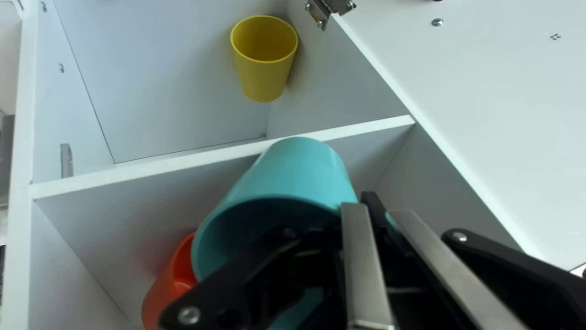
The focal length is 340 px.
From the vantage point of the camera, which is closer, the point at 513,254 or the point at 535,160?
the point at 513,254

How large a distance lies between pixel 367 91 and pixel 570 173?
157 millimetres

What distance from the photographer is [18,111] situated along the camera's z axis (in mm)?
187

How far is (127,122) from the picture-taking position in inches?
17.78

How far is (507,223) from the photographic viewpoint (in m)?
0.205

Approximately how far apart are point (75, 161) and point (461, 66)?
31.5cm

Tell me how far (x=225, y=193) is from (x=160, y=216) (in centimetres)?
4.4

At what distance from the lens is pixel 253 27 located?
407 mm

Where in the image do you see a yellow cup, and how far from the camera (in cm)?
(263,68), 38.7 cm

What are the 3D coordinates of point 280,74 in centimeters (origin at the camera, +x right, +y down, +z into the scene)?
(-1.6, -11.2, 40.4)

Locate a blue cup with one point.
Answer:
(293, 174)

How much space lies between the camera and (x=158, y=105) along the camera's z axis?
17.68 inches

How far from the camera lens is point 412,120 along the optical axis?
254 mm

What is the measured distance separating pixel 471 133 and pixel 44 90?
293 mm

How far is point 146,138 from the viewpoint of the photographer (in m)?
0.485

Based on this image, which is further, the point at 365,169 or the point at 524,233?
the point at 365,169

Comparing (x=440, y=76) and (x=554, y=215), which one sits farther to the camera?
(x=440, y=76)

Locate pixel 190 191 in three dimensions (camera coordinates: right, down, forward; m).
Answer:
(-0.065, 0.015, 0.211)

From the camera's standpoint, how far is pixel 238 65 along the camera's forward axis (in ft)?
1.320
